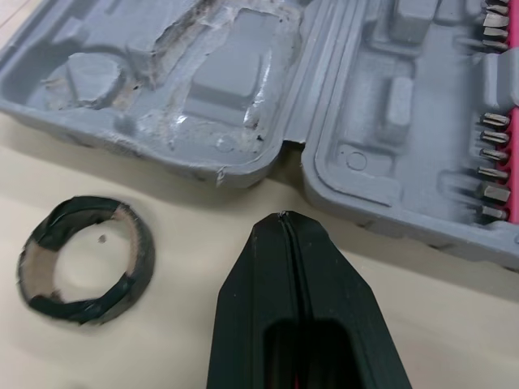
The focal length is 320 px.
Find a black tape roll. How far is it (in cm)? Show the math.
Location: (76, 214)
Opposite edges: (73, 321), (100, 198)
Apparent size = √((100 - 73)² + (321 - 198)²) = 126 px
Physical size ≈ 4.2 cm
Distance from the camera = focal length × physical size / apparent size = 320 × 4.2 / 126 = 10.7 cm
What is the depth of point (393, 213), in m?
0.09
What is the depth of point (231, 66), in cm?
13.5
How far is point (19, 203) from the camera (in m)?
0.12
